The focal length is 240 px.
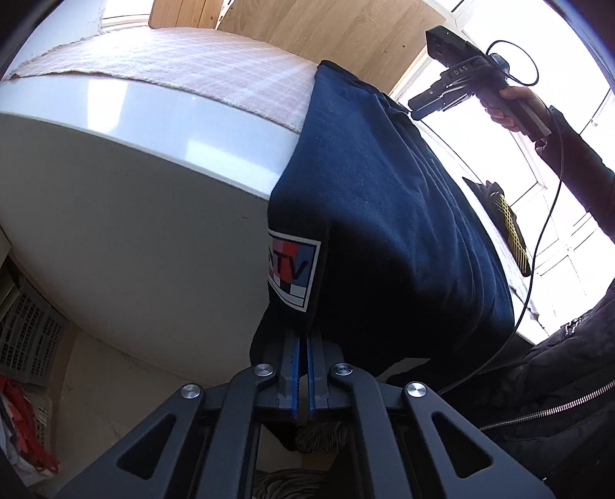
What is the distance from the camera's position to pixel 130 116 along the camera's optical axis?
7.8 centimetres

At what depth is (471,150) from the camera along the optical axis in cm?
70.7

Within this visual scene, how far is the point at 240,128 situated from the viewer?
0.113 metres

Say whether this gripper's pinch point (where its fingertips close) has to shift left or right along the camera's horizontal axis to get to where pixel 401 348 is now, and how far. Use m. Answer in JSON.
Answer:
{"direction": "right", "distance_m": 0.055}

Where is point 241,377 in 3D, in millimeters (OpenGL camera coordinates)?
(-21, -38, -69)

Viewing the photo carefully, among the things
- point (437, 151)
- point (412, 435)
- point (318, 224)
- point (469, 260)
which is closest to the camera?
point (412, 435)

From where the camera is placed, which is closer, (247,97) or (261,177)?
(261,177)

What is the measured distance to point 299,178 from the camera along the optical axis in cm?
8.9

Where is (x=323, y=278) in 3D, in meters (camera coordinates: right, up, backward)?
(0.007, -0.007, -0.089)

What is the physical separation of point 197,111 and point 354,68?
2.141 feet

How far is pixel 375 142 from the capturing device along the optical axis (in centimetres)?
15.8

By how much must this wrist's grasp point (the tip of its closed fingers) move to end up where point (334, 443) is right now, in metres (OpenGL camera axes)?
(0.075, -0.431, -0.334)

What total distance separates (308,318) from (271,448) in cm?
88.9

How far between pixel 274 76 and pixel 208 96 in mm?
142

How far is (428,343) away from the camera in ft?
0.402

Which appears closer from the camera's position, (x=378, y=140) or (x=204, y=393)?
(x=204, y=393)

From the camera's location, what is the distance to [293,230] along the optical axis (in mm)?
81

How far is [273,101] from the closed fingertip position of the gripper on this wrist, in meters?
0.167

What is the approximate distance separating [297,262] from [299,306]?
0.060 ft

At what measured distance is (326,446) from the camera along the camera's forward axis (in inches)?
19.23

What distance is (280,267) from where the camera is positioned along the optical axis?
0.289ft

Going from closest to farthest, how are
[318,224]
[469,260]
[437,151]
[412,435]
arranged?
[412,435]
[318,224]
[469,260]
[437,151]

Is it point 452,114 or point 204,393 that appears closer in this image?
point 204,393

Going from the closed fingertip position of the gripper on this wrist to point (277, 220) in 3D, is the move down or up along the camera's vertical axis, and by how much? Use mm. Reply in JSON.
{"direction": "up", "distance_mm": 49}

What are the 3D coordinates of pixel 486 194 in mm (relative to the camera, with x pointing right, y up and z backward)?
(462, 169, -455)

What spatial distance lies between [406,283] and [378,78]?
0.715m
